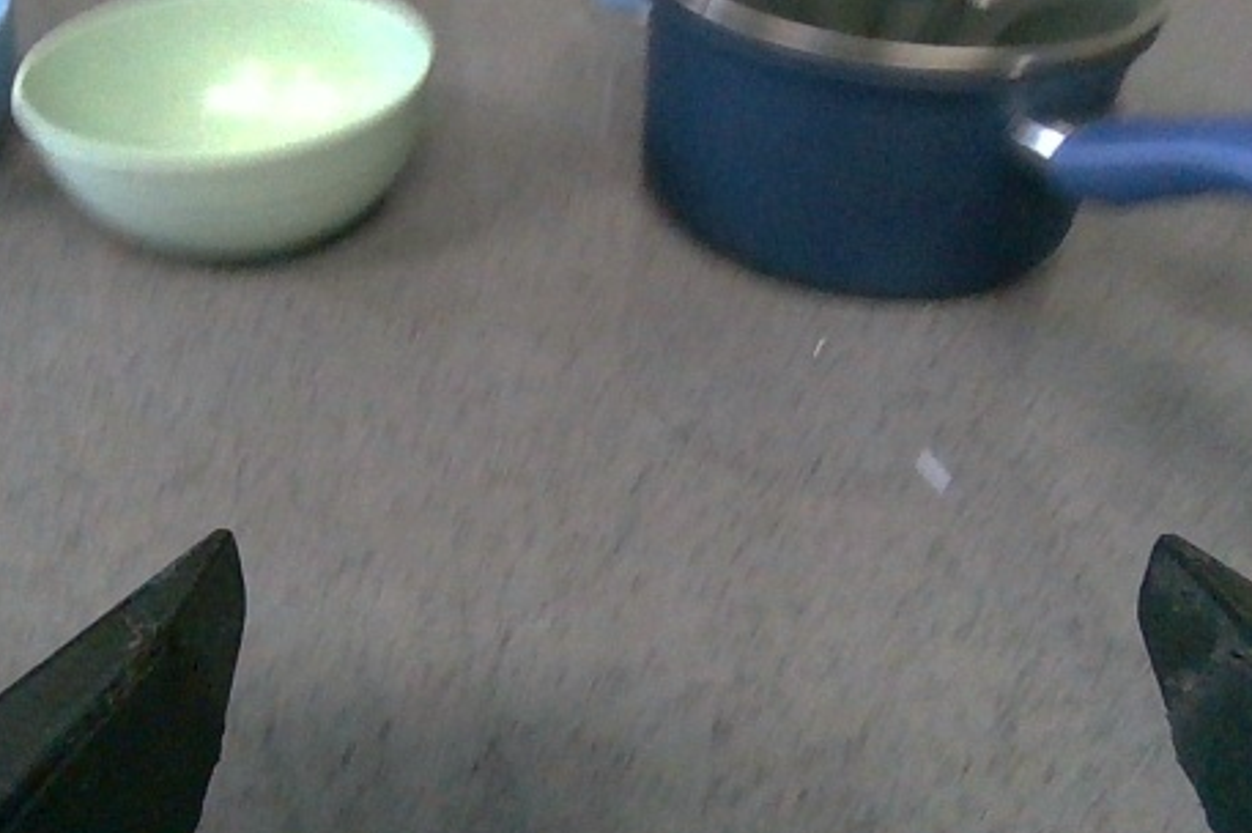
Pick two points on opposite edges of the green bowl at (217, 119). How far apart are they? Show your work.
Real size ≈ 12.1 cm
Edges: (17, 117), (417, 117)
Size in the image = 417 − 17 = 400 px
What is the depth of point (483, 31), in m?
0.52
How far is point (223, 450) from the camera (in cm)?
29.7
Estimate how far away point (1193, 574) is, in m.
0.09
